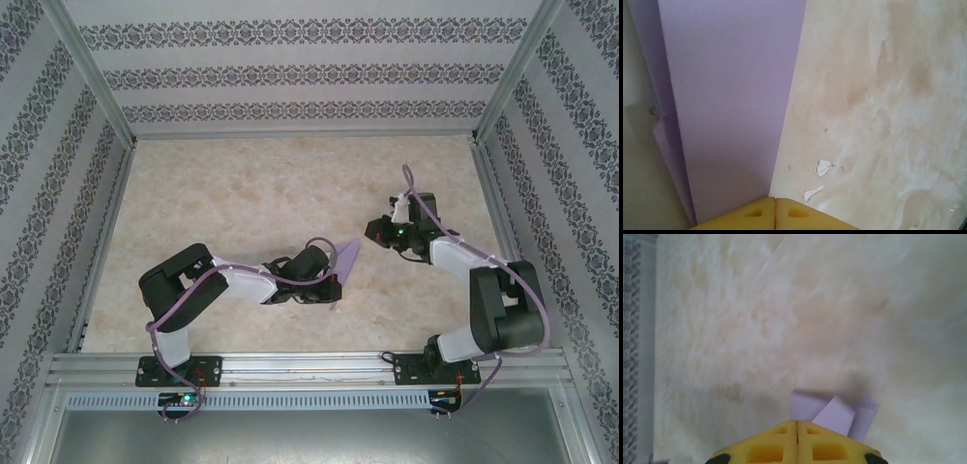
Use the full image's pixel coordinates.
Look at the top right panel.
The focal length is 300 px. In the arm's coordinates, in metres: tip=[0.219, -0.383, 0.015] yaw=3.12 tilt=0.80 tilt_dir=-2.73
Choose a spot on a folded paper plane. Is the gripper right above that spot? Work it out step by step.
Folded paper plane: pixel (732, 72)
Where the gripper would land: (767, 210)
Gap right in the picture ~ -0.020 m
Gap up in the picture ~ 0.045 m
Picture right, in the arm's axes = (cos(yaw), sin(yaw)) = (cos(3.12), sin(3.12)) = (-1.000, 0.022)
Picture up, in the arm's axes = (-sin(yaw), cos(yaw)) = (-0.022, -1.000)
Move = gap right * picture right + gap up * picture up = -0.020 * (-1.000, 0.022) + 0.045 * (-0.022, -1.000) = (0.019, -0.045) m
Target = tip + move = (0.219, -0.383) + (0.019, -0.045) = (0.238, -0.428) m
Length of the move = sqrt(0.019**2 + (-0.045)**2) = 0.049 m
Lined up (within 0.02 m)? 0.049 >= 0.02, so no
